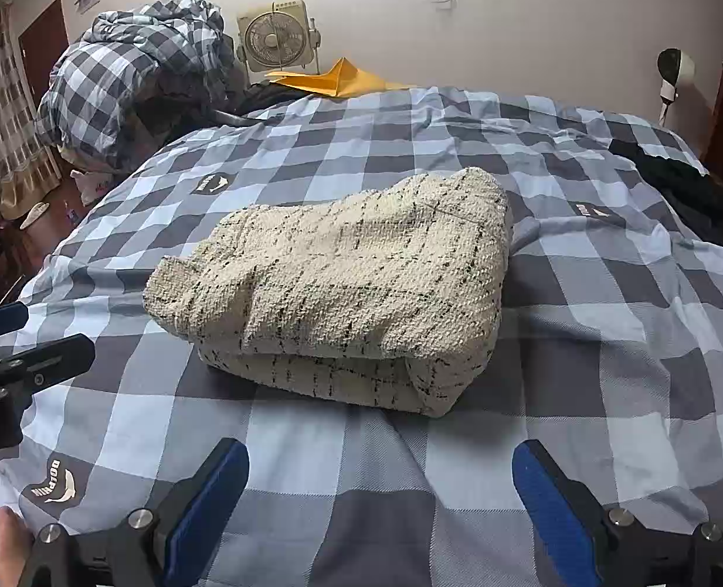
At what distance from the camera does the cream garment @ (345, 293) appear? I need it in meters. 0.206 m
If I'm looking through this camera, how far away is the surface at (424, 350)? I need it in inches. 7.3 in
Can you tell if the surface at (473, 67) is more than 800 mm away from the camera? yes
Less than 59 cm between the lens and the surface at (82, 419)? yes
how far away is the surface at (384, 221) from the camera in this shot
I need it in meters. 0.247 m
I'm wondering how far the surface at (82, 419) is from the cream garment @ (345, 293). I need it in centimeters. 30.8 cm
